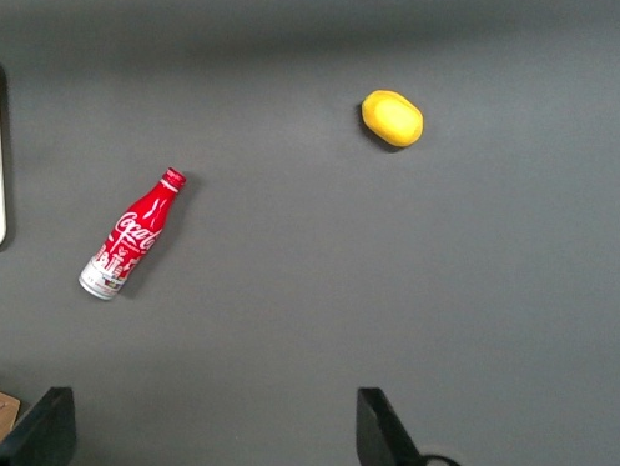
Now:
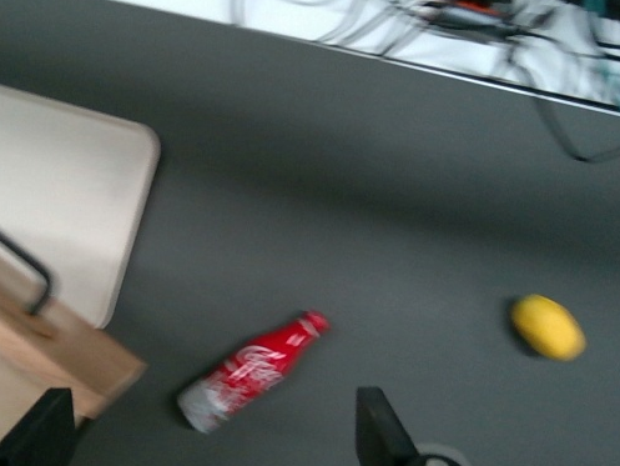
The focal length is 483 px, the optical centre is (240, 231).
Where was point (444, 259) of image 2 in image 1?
[284, 84]
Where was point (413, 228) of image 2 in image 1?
[247, 64]
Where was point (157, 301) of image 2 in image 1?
[42, 203]
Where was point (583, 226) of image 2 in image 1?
[413, 8]
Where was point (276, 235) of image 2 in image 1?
[124, 112]
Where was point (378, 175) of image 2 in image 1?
[200, 25]
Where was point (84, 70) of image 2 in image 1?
out of view
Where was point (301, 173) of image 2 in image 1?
[129, 47]
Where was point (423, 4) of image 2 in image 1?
out of view
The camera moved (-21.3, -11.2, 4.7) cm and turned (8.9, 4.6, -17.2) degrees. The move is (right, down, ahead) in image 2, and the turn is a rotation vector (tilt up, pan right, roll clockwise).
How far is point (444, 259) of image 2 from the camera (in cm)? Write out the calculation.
In image 1: (284, 84)
Lens distortion: small
Corrected for the turn = (284, 84) rotated by (-8.9, -4.6, 17.2) degrees = (274, 176)
Shift in x = 274 - 444 = -170 px
Pixels from centre = 274 - 240 = 34 px
Depth = (focal length · move right - pixels from centre · move ahead) / shift = (483 · (-21.3) - 34 · 4.7) / (-170) = (-10287.9 - 159.8) / (-170) = -10447.7 / (-170) = 61.5 cm
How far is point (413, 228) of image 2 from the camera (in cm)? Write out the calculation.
In image 1: (247, 64)
Lens distortion: small
Corrected for the turn = (247, 64) rotated by (-8.9, -4.6, 17.2) degrees = (245, 147)
Shift in x = 245 - 413 = -168 px
Pixels from centre = 245 - 240 = 5 px
Depth = (focal length · move right - pixels from centre · move ahead) / shift = (483 · (-21.3) - 5 · 4.7) / (-168) = (-10287.9 - 23.5) / (-168) = -10311.4 / (-168) = 61.4 cm
